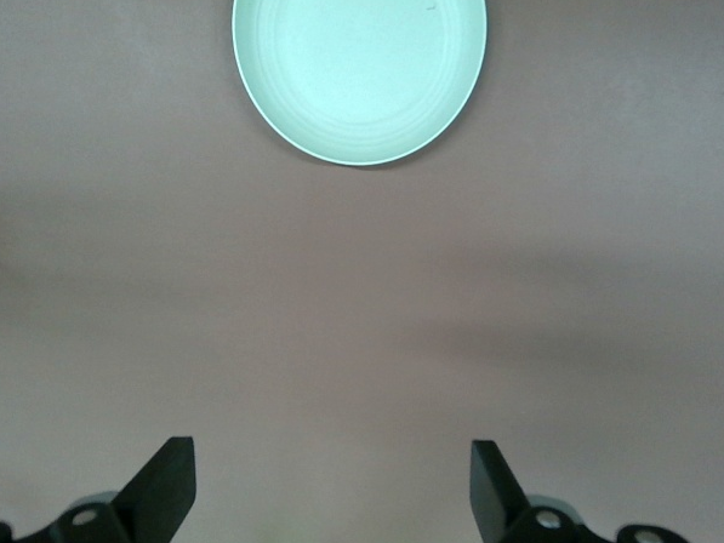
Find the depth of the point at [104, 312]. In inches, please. 21.0 inches
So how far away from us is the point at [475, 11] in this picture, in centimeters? 41.9 centimeters
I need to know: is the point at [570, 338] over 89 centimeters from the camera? No
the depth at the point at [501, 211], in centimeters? 48.2 centimeters
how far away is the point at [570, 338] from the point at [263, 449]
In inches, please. 15.2 inches
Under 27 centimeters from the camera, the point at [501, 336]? No
